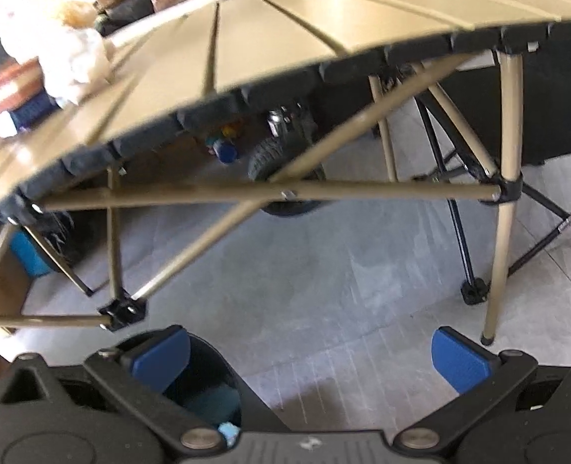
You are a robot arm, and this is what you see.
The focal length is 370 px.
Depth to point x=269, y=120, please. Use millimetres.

912

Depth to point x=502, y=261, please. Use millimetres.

370

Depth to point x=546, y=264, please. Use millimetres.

553

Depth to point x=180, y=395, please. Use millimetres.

430

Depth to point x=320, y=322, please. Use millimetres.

634

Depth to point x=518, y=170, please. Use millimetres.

291

